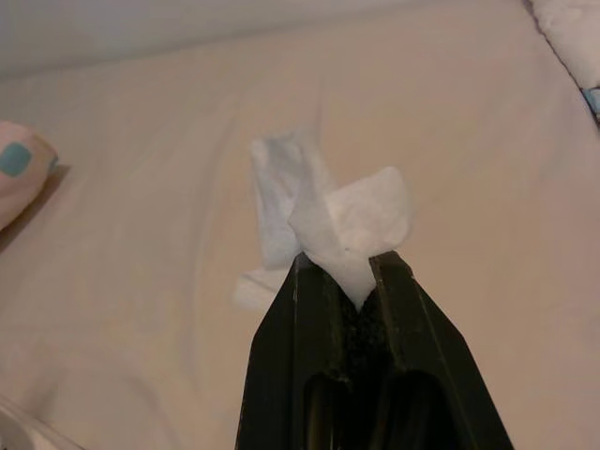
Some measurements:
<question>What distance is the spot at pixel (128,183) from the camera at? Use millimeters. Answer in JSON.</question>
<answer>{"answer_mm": 530}</answer>
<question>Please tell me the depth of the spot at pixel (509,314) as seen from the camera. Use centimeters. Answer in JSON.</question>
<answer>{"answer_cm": 31.0}</answer>
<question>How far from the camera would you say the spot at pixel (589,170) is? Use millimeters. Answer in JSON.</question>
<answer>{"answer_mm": 375}</answer>
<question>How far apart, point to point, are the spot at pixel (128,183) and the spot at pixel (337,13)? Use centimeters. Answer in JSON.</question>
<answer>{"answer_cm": 57.9}</answer>
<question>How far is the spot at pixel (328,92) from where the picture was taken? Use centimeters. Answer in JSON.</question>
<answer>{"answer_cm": 58.3}</answer>
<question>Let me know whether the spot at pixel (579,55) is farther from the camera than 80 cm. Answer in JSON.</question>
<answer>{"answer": false}</answer>
